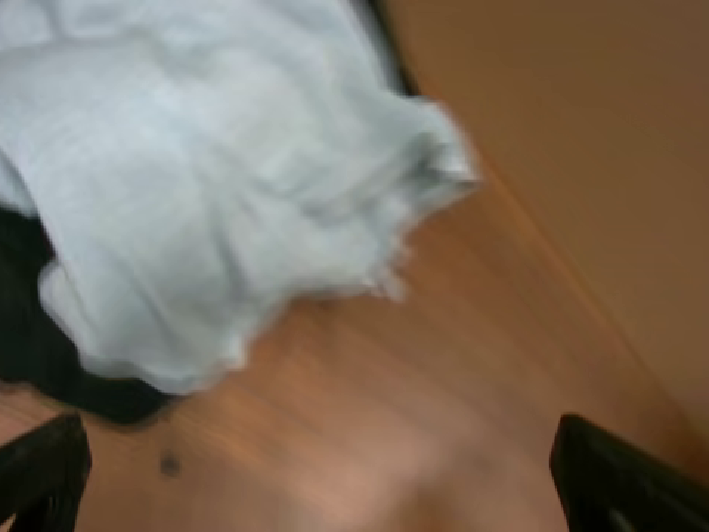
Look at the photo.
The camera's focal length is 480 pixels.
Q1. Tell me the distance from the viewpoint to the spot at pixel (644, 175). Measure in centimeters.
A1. ~44.4 centimeters

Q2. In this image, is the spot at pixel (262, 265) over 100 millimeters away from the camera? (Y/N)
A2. Y

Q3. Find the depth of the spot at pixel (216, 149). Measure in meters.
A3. ~0.160 meters

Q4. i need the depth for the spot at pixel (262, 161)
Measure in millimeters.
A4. ~174 millimeters

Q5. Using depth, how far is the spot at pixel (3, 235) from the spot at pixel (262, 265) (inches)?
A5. ~4.1 inches

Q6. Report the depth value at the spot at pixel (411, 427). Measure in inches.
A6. ~17.3 inches

